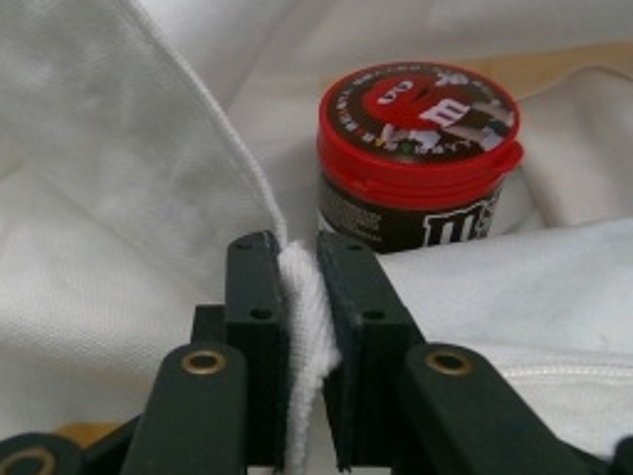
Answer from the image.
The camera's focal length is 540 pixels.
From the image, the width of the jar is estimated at 0.06 m.
